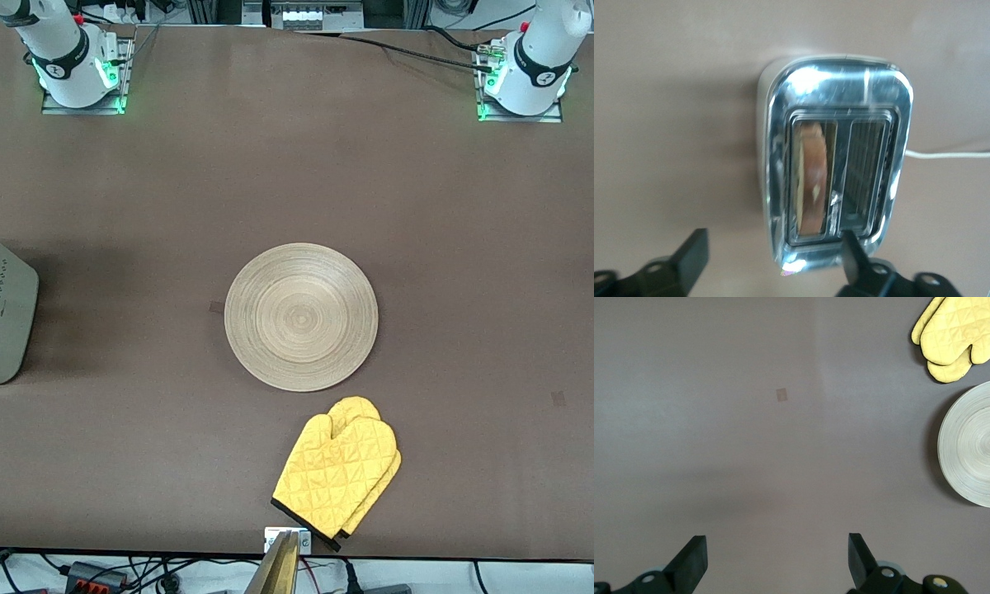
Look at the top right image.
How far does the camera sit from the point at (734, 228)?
0.467 m.
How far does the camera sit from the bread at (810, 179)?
0.201 m.
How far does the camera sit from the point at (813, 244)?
0.283 m.
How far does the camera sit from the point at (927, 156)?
0.494 m.
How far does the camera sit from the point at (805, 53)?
0.380 m.
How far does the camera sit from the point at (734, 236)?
0.473 m.
